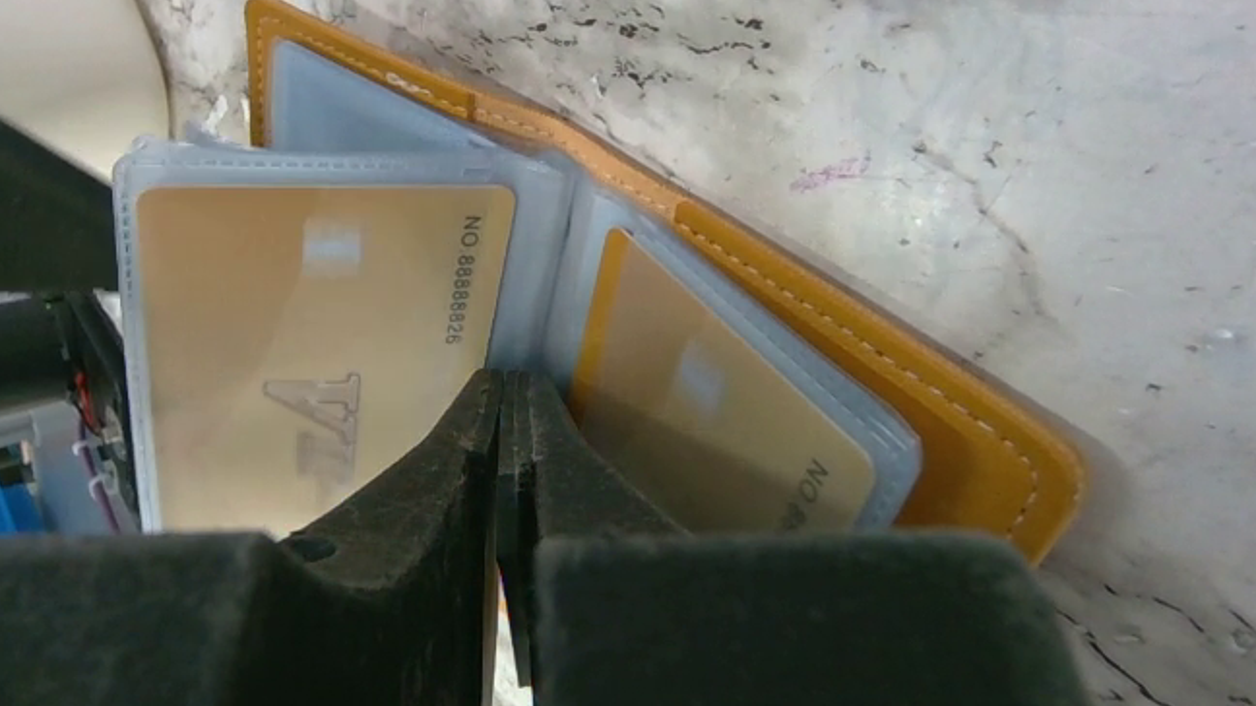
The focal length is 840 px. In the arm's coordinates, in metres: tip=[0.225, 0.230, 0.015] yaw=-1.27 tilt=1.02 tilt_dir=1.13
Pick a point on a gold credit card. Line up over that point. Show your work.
Gold credit card: pixel (316, 286)
Where the gripper would land: (510, 384)
Gap right in the image ≈ -0.001 m
Gap up in the image ≈ 0.024 m
Image right, in the arm's axes = (cos(yaw), sin(yaw)) = (cos(-1.27), sin(-1.27)) = (0.296, -0.955)
Image up, in the arm's axes = (-sin(yaw), cos(yaw)) = (0.955, 0.296)
Move = gap right × image right + gap up × image up = -0.001 × (0.296, -0.955) + 0.024 × (0.955, 0.296) = (0.023, 0.008) m
Target = tip + move = (0.225, 0.230) + (0.023, 0.008) = (0.248, 0.238) m
Distance to move = √(0.023² + 0.008²) = 0.024 m
Lined up to begin with (within 0.02 m)? 0.024 ≥ 0.02, so no
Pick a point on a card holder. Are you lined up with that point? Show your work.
Card holder: pixel (1003, 474)
Where the gripper would land: (510, 384)
Gap right in the image ≈ 0.081 m
Gap up in the image ≈ 0.015 m (measured parallel to the ground, though from here the point appears below the landing spot)
Image right, in the arm's axes = (cos(yaw), sin(yaw)) = (cos(-1.27), sin(-1.27)) = (0.296, -0.955)
Image up, in the arm's axes = (-sin(yaw), cos(yaw)) = (0.955, 0.296)
Move = gap right × image right + gap up × image up = 0.081 × (0.296, -0.955) + 0.015 × (0.955, 0.296) = (0.038, -0.073) m
Target = tip + move = (0.225, 0.230) + (0.038, -0.073) = (0.263, 0.157) m
Distance to move = √(0.038² + (-0.073)²) = 0.082 m
Lined up (within 0.02 m)? 0.082 ≥ 0.02, so no
